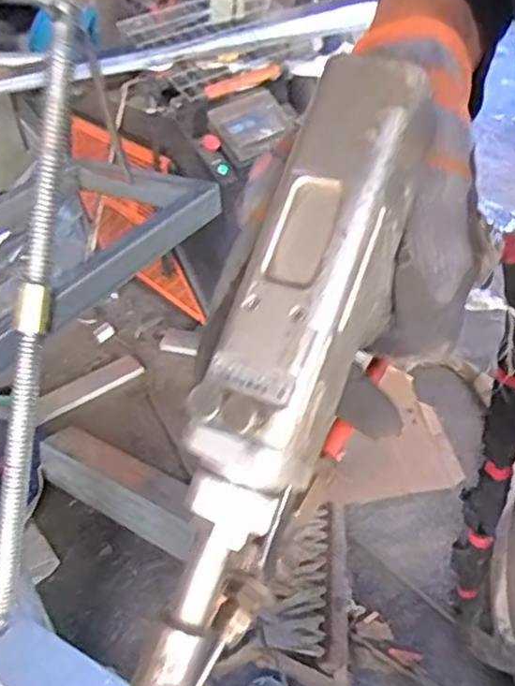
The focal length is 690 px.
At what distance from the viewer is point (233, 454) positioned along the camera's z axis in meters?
0.194

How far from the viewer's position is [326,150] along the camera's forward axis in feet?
0.690

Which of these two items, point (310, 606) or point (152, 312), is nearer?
point (310, 606)

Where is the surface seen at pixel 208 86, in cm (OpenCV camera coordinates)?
(-11.3, -59.0, 158.5)

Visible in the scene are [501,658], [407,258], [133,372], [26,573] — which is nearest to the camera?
[407,258]

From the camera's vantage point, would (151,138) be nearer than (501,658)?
No

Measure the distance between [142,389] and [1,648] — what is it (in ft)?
5.016

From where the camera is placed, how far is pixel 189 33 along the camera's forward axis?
1.715 m

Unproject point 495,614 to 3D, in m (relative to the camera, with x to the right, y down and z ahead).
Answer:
(0.422, 0.481, 1.206)

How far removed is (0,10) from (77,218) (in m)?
0.823

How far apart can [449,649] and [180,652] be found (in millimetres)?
1141

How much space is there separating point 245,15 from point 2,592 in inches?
80.98

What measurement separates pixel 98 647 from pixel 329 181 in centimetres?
126.7

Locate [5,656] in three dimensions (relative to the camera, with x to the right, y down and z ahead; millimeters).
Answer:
(-118, 147, 318)

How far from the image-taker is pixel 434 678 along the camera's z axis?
115.4 cm

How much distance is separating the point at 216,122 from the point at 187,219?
64.5cm

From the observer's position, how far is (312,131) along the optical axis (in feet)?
0.702

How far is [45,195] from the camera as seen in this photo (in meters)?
0.310

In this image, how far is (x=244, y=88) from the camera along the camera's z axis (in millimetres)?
1671

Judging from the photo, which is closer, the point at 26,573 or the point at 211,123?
the point at 26,573

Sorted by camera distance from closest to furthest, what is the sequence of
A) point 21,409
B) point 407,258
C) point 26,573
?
1. point 407,258
2. point 21,409
3. point 26,573

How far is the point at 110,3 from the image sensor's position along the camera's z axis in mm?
2393

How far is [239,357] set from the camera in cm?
20.4
